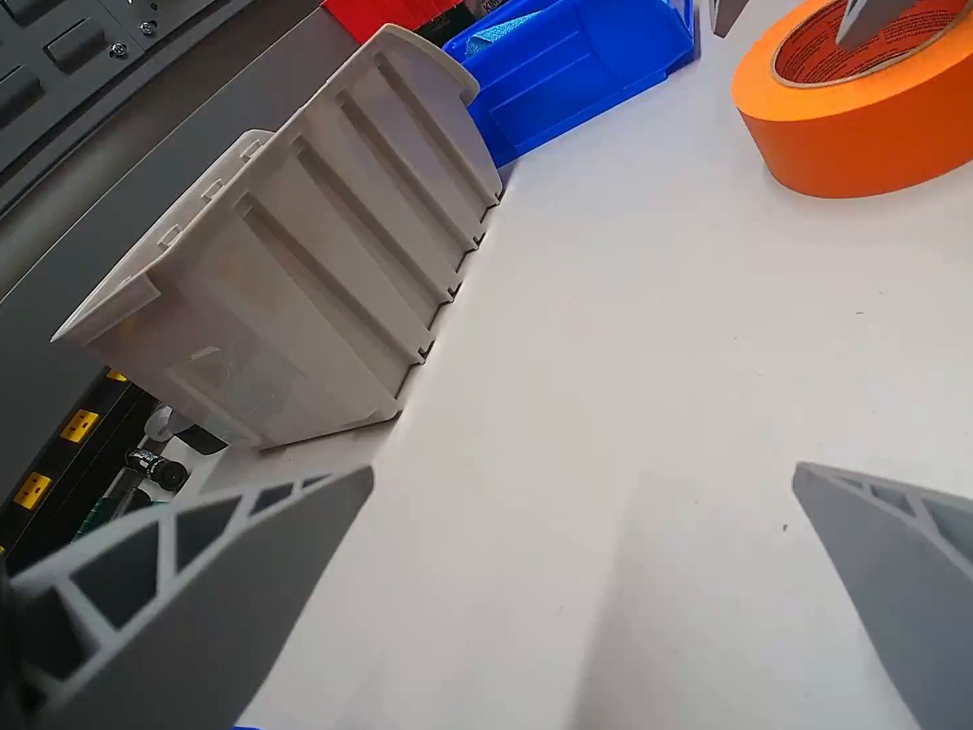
The true width of the large beige ribbed tool box seen at (x=275, y=308) is 23 cm.
The distance from the camera to the blue bin seen at (x=601, y=37) comes out to 39 cm.
The estimated depth of the large beige ribbed tool box seen at (x=275, y=308) from the camera is 26 cm.
